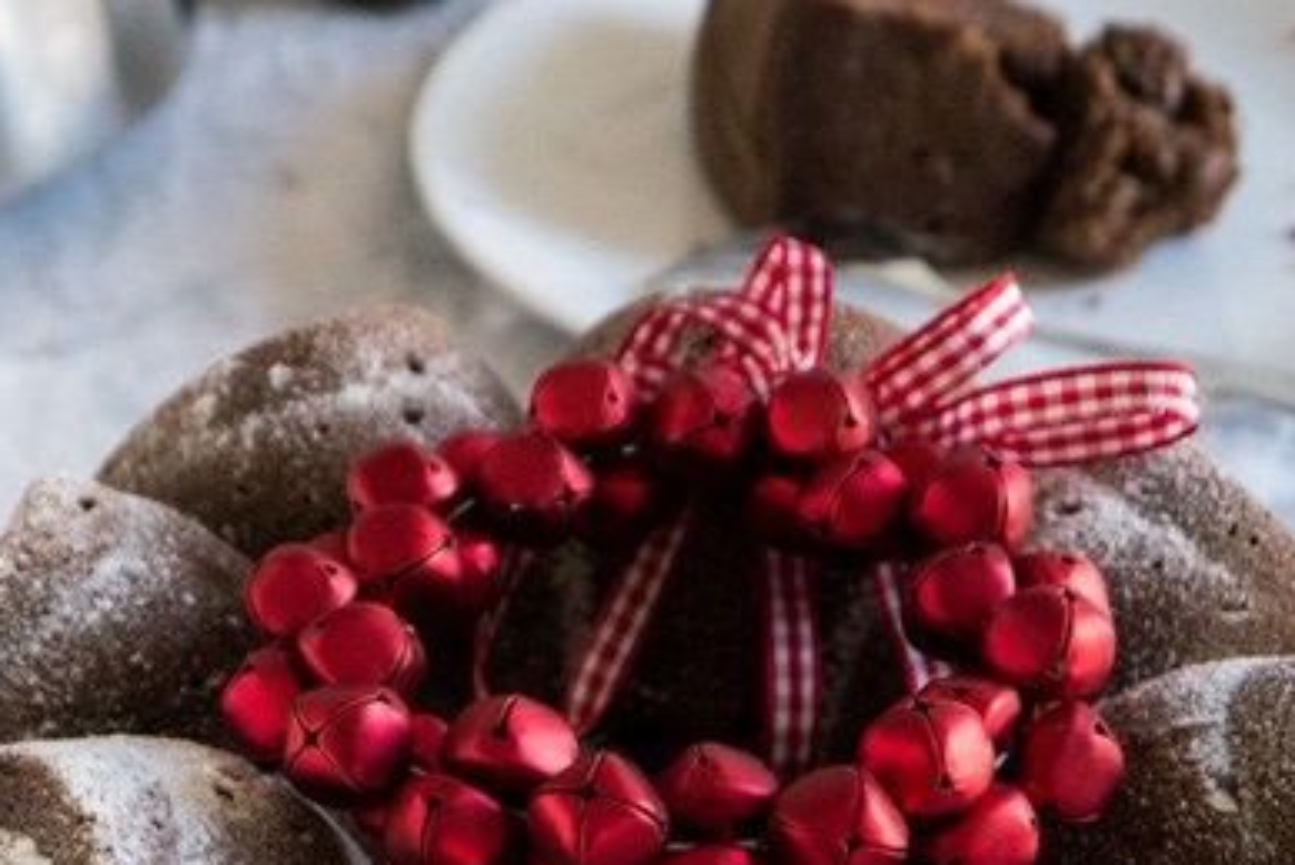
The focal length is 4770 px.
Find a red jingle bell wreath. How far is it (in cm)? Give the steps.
Location: (799, 512)
Opposite edges: (238, 739), (1193, 425)
Apparent span = sqrt((1193 - 238)**2 + (739 - 425)**2) = 1005 px
True span ~ 13.2 cm
Depth = focal length * true span / apparent span = 4770 * 13.2 / 1005 = 62.7 cm
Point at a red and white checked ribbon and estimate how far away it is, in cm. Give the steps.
Location: (906, 412)
Opposite edges: (572, 679), (1179, 365)
Apparent span = sqrt((1179 - 572)**2 + (679 - 365)**2) = 683 px
True span ~ 9.3 cm
Depth = focal length * true span / apparent span = 4770 * 9.3 / 683 = 65.0 cm
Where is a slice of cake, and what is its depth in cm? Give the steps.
Location: (946, 111)
Opposite edges: (699, 58), (1233, 178)
Apparent span = sqrt((1233 - 699)**2 + (178 - 58)**2) = 547 px
True span ~ 9.9 cm
Depth = focal length * true span / apparent span = 4770 * 9.9 / 547 = 86.3 cm
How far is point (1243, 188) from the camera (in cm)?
87.5
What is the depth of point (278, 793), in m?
0.61
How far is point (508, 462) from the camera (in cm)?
64.2
